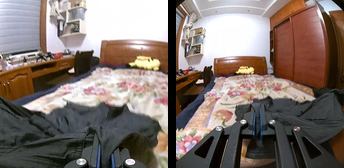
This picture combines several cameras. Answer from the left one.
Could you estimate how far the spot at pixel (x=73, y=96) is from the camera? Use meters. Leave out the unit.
1.033
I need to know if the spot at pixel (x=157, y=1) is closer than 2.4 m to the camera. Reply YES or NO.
YES
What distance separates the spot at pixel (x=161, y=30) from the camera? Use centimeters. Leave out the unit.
168.5
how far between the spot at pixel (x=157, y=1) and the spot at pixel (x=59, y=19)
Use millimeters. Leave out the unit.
1815
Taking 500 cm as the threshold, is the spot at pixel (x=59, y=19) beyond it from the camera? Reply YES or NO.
NO
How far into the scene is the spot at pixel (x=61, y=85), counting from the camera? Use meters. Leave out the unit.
1.373
